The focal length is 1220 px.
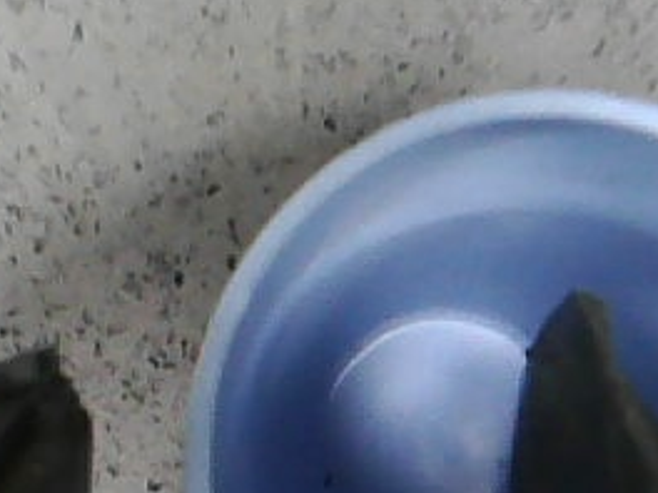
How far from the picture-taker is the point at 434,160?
13.7 cm

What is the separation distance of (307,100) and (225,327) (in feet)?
0.39

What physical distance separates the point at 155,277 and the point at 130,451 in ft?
0.11

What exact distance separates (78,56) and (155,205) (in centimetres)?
3.4

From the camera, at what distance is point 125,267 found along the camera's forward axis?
0.23m

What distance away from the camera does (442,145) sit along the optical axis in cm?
13.4

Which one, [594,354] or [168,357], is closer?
[594,354]

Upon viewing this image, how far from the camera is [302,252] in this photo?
5.33 inches

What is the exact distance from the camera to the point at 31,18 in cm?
24.1

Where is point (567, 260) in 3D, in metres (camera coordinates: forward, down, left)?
(0.170, 0.002, -0.033)

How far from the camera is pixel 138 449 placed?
22.9 cm

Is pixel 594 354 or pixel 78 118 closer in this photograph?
pixel 594 354

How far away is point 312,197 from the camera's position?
129 millimetres

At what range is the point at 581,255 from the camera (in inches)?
6.51

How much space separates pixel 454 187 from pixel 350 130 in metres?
0.10

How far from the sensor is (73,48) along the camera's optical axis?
0.24 m

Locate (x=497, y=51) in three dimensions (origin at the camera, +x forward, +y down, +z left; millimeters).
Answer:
(242, -39, -34)

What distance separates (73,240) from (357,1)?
0.07 meters

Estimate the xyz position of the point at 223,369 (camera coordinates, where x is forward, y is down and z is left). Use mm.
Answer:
(128, 13, 11)

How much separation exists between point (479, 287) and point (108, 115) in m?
0.08
